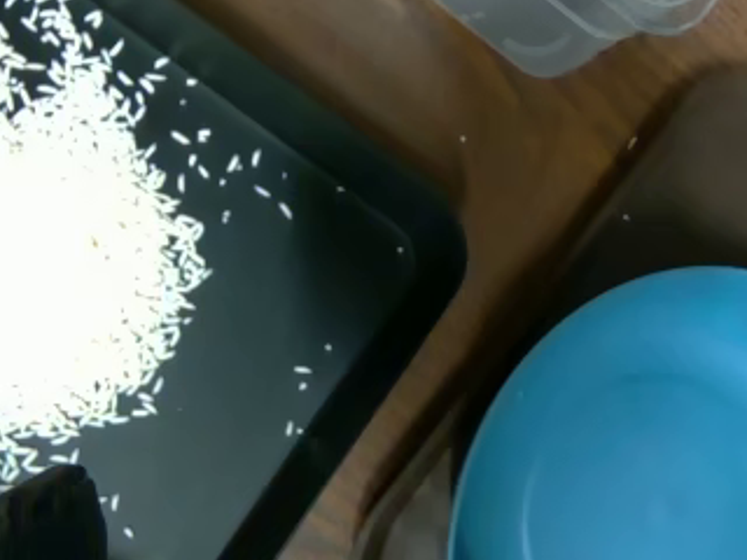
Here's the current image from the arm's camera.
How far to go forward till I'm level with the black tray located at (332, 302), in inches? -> 7.0in
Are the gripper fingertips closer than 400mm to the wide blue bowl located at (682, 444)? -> yes
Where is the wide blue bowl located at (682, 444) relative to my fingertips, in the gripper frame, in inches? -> right 3.8in, then down 5.8in, then forward 6.9in
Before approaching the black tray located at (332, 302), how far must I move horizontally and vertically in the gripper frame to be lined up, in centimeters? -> left 4.6cm, then down 7.8cm
